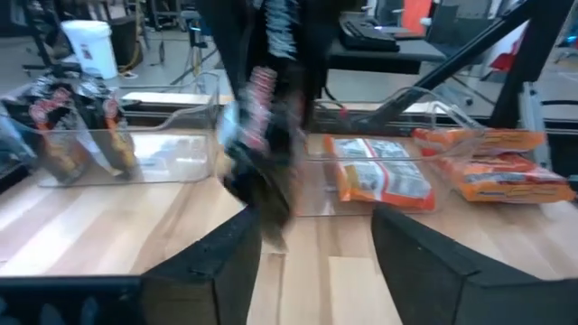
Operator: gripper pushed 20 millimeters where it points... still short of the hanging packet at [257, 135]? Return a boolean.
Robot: true
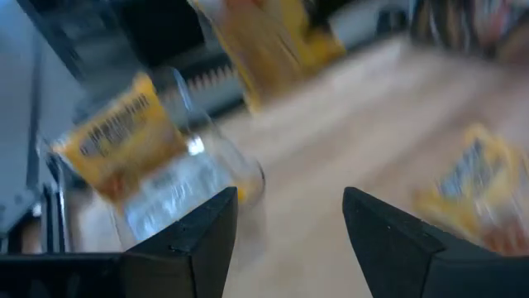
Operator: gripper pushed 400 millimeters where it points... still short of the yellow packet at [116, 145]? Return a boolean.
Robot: false
